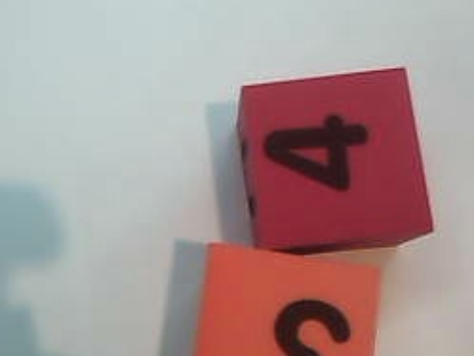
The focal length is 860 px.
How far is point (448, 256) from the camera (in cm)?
29.7
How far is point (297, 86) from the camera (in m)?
0.261
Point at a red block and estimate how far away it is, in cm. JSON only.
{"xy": [332, 162], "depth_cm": 25.5}
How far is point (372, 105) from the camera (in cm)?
25.9
